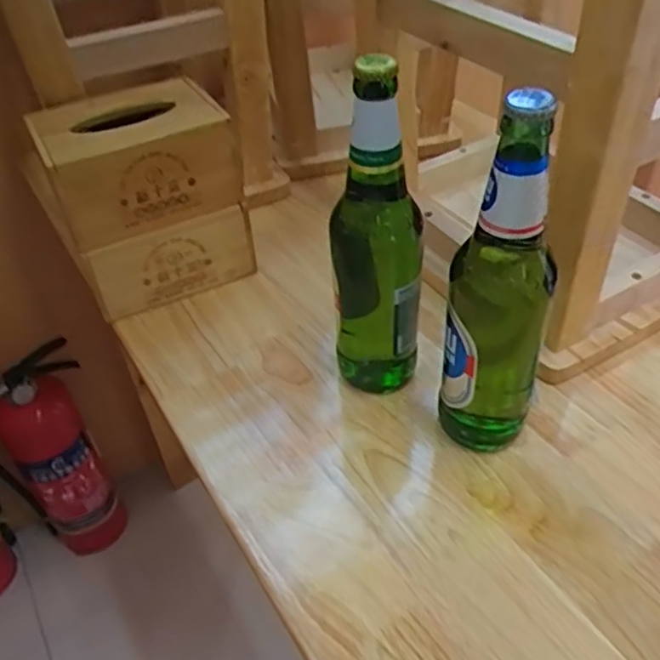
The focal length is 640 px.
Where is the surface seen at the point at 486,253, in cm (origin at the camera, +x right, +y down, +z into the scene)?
(9.5, -4.6, 38.9)

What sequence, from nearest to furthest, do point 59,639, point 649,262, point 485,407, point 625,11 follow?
point 625,11, point 485,407, point 649,262, point 59,639

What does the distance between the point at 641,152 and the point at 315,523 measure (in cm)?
33.6

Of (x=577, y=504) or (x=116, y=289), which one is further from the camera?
(x=116, y=289)

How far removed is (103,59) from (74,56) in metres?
0.025

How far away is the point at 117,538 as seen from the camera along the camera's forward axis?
50.27 inches

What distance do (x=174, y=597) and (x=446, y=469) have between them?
38.61 inches

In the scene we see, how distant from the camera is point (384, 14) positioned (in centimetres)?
58.9

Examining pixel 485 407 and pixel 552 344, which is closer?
pixel 485 407

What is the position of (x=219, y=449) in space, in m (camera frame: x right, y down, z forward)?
(-0.088, 0.094, 0.509)

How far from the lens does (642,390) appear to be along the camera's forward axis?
0.529 metres

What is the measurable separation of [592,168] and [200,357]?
0.355 m

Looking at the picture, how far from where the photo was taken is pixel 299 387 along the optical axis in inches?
21.77

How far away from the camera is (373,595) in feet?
1.363

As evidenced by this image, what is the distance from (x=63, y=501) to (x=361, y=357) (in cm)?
79.1

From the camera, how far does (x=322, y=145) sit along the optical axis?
795mm

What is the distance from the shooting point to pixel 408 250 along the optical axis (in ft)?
1.563

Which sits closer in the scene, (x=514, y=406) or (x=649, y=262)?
(x=514, y=406)

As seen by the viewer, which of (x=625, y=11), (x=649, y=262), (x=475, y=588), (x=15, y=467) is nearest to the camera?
(x=625, y=11)

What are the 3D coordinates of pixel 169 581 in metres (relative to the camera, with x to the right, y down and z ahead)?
(-0.318, 0.498, 1.278)

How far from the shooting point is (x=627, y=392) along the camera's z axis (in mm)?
528

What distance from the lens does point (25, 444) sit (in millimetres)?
1052

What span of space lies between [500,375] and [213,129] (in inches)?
12.43
